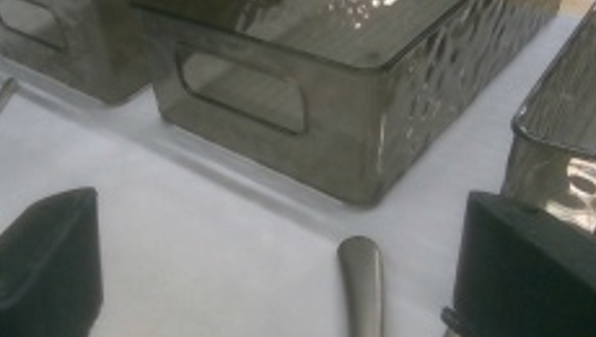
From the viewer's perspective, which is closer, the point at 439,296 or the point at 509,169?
the point at 509,169

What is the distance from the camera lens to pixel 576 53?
25.1cm

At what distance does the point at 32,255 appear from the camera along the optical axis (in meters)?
0.073

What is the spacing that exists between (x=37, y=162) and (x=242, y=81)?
131 mm

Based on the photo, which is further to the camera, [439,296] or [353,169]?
[353,169]

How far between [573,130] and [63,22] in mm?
295

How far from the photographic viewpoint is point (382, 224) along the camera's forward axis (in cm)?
27.0

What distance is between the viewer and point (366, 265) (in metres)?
0.245

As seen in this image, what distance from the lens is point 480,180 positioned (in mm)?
291

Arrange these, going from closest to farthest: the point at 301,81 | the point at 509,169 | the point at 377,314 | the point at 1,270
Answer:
the point at 1,270
the point at 509,169
the point at 377,314
the point at 301,81

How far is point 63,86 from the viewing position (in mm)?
380

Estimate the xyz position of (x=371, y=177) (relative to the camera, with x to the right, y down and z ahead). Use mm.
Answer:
(33, 4, 265)

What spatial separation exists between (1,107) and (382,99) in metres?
0.266

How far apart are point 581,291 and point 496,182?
0.228 m

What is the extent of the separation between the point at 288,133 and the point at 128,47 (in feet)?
0.448

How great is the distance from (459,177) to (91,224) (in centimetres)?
23.2

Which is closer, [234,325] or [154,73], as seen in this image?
[234,325]

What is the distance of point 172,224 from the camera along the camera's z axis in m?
0.274

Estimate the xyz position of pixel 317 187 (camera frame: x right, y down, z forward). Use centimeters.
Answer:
(0.9, 1.0, 28.5)

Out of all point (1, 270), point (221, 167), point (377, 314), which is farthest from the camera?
point (221, 167)

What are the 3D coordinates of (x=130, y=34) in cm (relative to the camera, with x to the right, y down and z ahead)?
(-10.4, -8.3, 34.3)

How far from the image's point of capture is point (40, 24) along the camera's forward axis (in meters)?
0.352

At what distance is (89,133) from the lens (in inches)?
13.26
